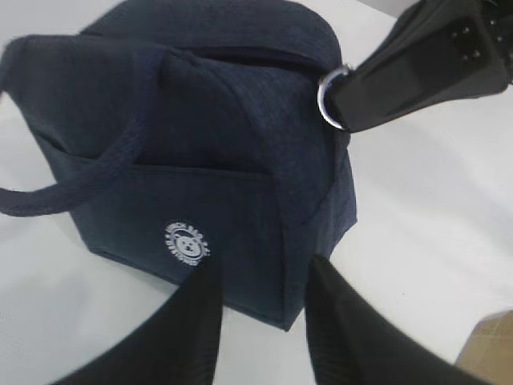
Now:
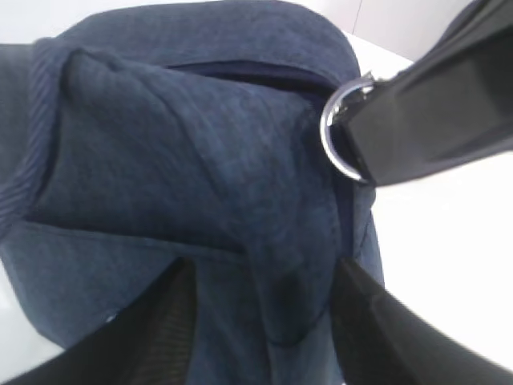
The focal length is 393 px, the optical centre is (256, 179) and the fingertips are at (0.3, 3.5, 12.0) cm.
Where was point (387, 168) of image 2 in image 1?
[356, 121]
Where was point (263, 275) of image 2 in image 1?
[281, 186]
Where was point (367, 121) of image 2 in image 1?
[345, 95]
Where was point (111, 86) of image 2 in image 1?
[193, 76]
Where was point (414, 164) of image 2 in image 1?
[372, 118]
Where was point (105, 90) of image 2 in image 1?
[188, 78]
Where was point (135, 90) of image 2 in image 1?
[209, 78]
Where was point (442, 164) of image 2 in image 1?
[386, 118]
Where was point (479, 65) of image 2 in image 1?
[409, 59]
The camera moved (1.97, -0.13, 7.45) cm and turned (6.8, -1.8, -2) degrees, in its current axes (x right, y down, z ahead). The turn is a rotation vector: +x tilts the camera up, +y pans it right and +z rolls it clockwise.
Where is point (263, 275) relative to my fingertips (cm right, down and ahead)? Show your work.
Same point in image 1: (281, 186)
Lens distortion: small
Corrected for the turn = (281, 186) rotated by (-6.8, 1.8, 2) degrees = (293, 234)
Shift in y = 234 − 275 = -41 px
Pixels from centre = 234 − 179 = 55 px
Depth = (focal length × move down − pixels from centre × move ahead) ÷ shift = (393 × (-0.13) − 55 × 7.45) ÷ (-41) = (-51.09 − 409.75) ÷ (-41) = -460.84 ÷ (-41) = 11.2 cm
Right of the camera = (x − centre x) × depth ÷ focal length = (263 − 256) × 11.2 ÷ 393 = 0.2 cm
Down from the camera = (y − centre y) × depth ÷ focal length = (275 − 179) × 11.2 ÷ 393 = 2.7 cm
Offset = (right, down, depth) − fingertips = (0.2, 2.7, 11.2) − (0.3, 3.5, 12.0) = (-0.1, -0.8, -0.8) cm
Between the fingers? maybe
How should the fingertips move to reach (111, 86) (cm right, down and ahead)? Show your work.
Same point in image 1: (193, 76)
Lens distortion: small
Corrected for the turn = (193, 76) rotated by (-6.8, 1.8, 2) degrees = (210, 123)
Shift in x = 210 − 111 = 99 px
Pixels from centre = 210 − 256 = -46 px
Depth = (focal length × move right − pixels from centre × move ahead) ÷ shift = (393 × 1.97 − (-46) × 7.45) ÷ 99 = (774.21 − (-342.7)) ÷ 99 = 1116.91 ÷ 99 = 11.3 cm
Right of the camera = (x − centre x) × depth ÷ focal length = (111 − 256) × 11.3 ÷ 393 = -4.2 cm
Down from the camera = (y − centre y) × depth ÷ focal length = (86 − 179) × 11.3 ÷ 393 = -2.7 cm
Offset = (right, down, depth) − fingertips = (-4.2, -2.7, 11.3) − (0.3, 3.5, 12.0) = (-4.5, -6.2, -0.7) cm
Between the fingers? no
